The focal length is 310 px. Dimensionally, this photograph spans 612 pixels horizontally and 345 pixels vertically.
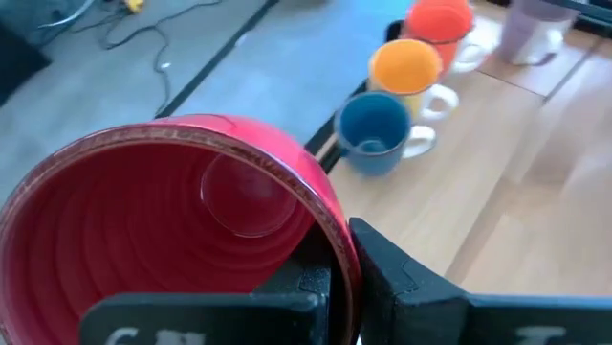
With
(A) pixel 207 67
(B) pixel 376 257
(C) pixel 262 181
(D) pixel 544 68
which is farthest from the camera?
(A) pixel 207 67

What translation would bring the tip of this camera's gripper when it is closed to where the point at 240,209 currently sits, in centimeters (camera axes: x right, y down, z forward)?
(-4.4, -0.2, 4.4)

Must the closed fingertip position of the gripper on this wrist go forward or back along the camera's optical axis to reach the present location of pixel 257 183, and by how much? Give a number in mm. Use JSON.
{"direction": "forward", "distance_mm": 41}

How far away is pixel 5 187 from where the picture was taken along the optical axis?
5.638 ft

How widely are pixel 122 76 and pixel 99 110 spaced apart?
26.2cm

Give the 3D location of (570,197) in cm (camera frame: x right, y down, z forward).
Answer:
(36.4, 3.1, 42.6)

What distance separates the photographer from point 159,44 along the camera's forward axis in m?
1.974

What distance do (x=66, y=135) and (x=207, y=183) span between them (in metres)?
2.163

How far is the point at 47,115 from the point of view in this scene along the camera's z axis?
74.50 inches

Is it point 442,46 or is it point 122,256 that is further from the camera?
point 442,46

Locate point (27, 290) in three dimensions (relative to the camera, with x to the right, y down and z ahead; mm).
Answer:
(-88, 36, 96)

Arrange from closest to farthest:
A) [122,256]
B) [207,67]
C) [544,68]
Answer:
[122,256] < [544,68] < [207,67]

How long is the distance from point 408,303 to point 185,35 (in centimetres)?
227.0

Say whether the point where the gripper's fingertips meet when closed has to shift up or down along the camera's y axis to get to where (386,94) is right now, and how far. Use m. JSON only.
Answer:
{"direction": "up", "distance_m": 0.115}

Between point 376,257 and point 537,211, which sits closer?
point 376,257

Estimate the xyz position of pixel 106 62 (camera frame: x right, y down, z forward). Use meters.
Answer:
(-1.313, -0.731, 1.989)

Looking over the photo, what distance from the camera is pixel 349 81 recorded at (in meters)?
1.615

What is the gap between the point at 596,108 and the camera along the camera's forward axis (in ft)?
1.533

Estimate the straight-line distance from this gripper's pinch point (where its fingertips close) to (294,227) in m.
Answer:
0.045

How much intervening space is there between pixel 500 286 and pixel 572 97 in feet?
1.062

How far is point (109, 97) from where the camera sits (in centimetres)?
186.5

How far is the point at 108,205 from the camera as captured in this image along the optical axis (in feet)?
0.382

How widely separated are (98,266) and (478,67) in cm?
59.9

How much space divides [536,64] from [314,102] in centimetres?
115.8

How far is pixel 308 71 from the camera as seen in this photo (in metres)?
1.685

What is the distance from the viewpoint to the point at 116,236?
0.121 meters

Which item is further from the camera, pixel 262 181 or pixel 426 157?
pixel 426 157
